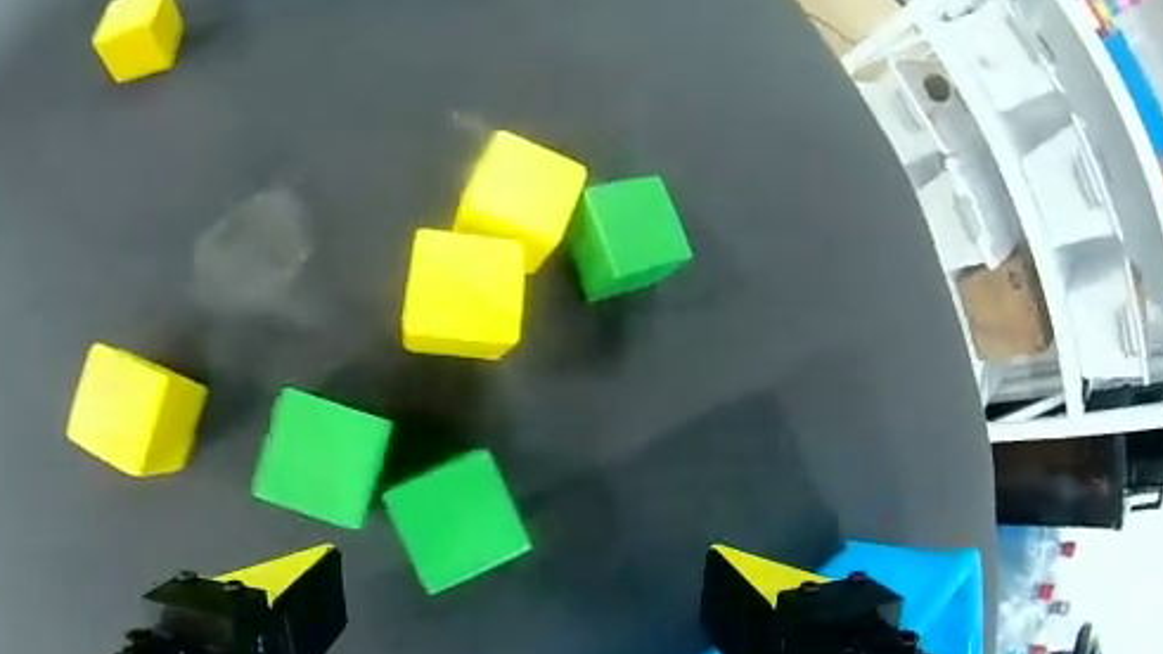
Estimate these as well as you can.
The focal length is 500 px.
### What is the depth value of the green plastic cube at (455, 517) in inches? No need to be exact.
5 inches

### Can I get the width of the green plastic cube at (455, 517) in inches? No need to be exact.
1 inch

